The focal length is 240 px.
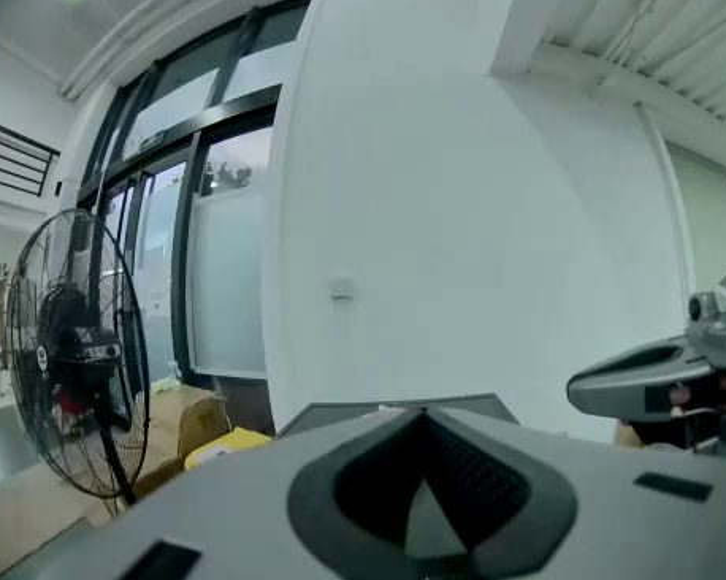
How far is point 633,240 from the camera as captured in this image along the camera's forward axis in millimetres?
694

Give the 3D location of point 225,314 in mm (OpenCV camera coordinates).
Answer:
(-920, 160, 1552)

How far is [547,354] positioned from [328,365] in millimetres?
954

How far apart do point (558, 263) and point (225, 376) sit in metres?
2.055

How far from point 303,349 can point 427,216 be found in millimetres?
788

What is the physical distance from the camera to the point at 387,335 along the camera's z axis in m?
0.972

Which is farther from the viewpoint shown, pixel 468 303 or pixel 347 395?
pixel 347 395

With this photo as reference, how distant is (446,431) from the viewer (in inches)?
3.32

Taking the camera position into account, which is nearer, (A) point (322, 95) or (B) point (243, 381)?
(A) point (322, 95)

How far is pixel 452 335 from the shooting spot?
906 mm

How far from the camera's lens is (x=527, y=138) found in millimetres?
840

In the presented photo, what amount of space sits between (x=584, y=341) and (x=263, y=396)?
71.57 inches

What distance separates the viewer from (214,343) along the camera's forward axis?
1577 millimetres

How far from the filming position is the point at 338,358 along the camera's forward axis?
1.021 metres

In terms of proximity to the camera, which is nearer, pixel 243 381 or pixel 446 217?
pixel 446 217

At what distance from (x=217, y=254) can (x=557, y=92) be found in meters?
2.321

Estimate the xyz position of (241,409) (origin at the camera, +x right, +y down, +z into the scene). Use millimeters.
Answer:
(-850, 797, 1507)

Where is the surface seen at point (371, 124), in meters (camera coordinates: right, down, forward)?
(0.011, -0.796, 1.023)

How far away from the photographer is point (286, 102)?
1.146m

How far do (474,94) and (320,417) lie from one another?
5.030ft

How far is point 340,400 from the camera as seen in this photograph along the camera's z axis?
1014mm
